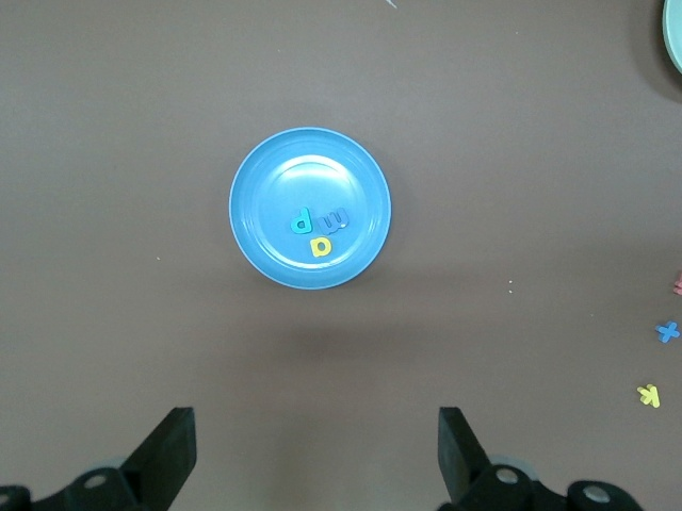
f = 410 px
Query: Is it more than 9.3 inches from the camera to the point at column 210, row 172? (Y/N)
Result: Y
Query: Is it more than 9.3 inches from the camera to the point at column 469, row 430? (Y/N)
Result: N
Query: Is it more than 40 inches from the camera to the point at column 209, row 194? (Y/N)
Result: N
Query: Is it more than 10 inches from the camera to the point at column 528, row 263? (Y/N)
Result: Y
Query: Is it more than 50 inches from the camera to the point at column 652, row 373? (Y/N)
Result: N
